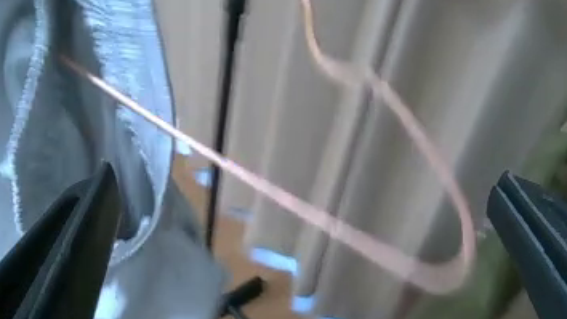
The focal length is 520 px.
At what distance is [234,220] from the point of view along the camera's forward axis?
54.64 inches

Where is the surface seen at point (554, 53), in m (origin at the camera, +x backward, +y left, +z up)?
(-0.647, -0.326, 0.126)

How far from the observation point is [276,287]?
49.57 inches

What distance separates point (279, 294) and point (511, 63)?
77.8 centimetres

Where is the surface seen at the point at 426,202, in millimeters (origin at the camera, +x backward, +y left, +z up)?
(-877, -240, -73)

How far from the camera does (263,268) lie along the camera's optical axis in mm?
1302

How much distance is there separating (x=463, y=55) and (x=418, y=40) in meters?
0.066

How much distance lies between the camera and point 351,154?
0.955 metres

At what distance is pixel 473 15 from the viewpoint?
72.1 centimetres

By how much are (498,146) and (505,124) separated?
0.036m

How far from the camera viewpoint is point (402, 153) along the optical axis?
2.934ft

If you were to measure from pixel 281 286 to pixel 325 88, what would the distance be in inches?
20.96

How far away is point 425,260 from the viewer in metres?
0.910

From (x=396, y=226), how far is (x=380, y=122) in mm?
209

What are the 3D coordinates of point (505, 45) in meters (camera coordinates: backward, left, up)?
(-0.697, -0.287, 0.146)

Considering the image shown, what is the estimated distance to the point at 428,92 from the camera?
81.0 cm

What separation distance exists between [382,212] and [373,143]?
0.150 meters

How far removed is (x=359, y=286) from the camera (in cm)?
114.0
